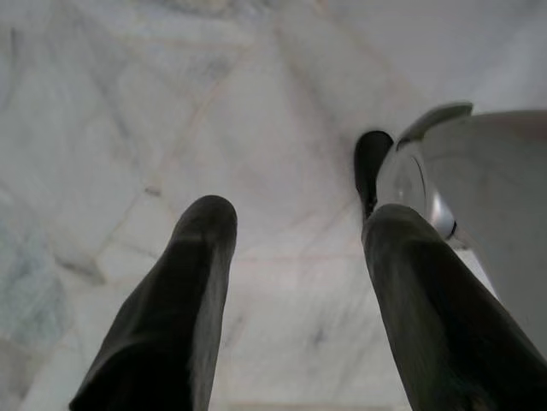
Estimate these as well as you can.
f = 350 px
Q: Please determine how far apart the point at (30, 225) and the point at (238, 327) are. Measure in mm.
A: 476
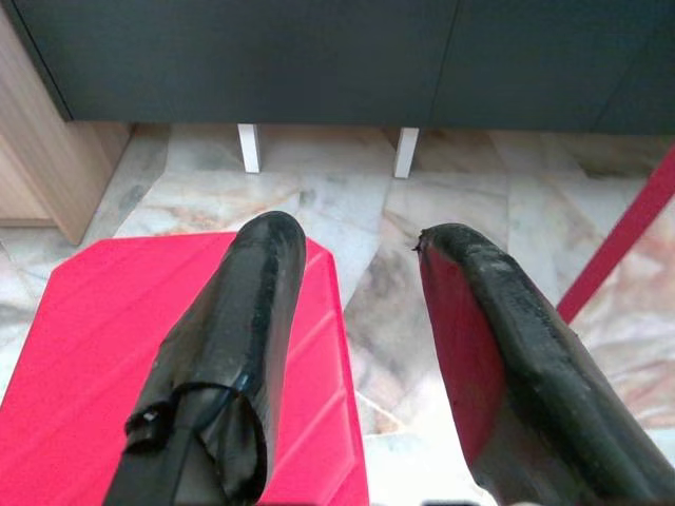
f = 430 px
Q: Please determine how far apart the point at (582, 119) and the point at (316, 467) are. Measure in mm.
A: 939
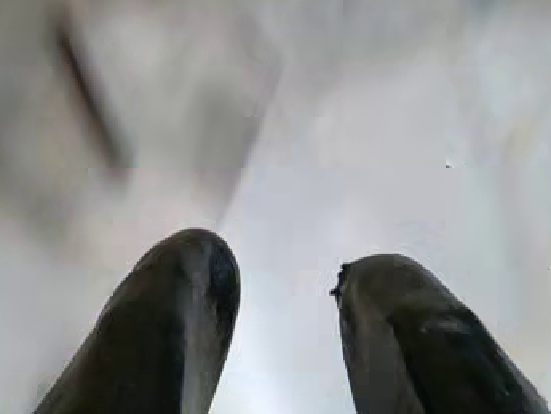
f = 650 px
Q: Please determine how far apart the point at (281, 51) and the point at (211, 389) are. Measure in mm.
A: 645
